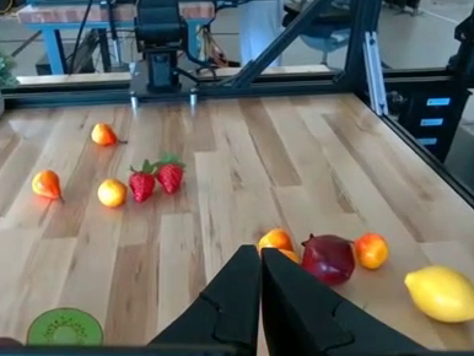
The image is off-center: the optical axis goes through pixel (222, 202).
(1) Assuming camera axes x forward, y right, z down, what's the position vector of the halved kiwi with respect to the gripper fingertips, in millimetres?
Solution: (180, -125, 73)
